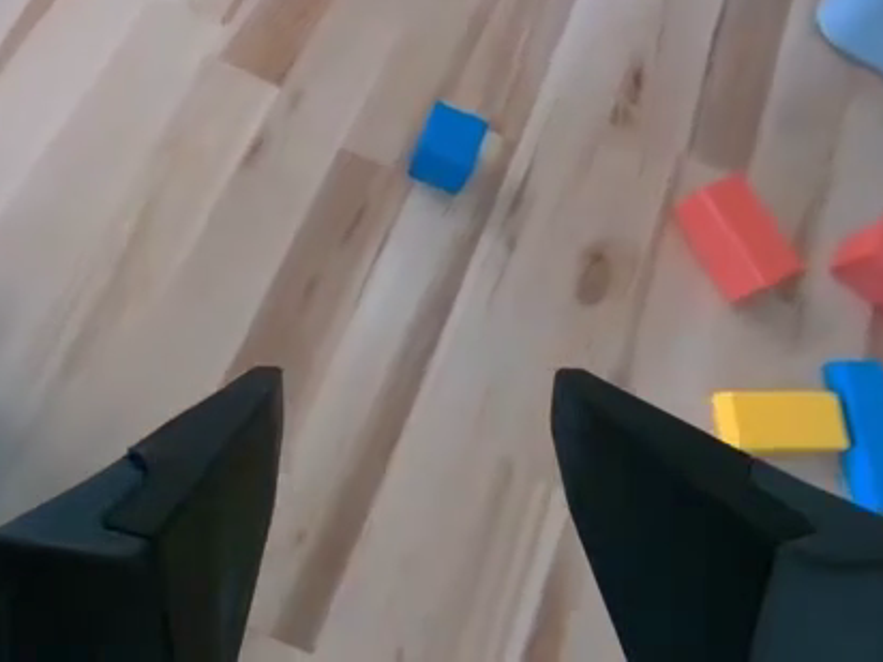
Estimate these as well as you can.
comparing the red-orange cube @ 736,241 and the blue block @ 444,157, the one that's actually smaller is the blue block.
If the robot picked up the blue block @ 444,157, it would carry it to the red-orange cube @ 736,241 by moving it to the right in the frame.
